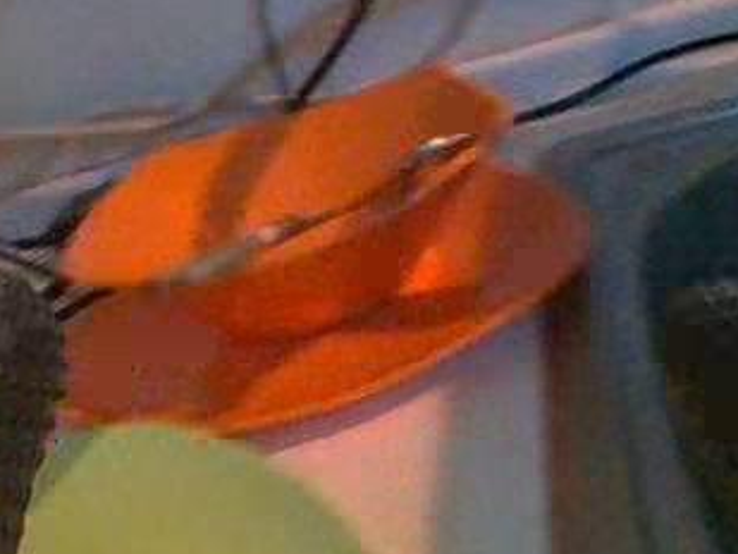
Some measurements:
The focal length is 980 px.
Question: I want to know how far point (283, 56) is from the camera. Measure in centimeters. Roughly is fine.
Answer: 51 centimeters

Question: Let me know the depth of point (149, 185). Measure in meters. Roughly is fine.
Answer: 0.44 meters

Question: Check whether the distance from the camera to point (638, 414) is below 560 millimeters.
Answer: Yes

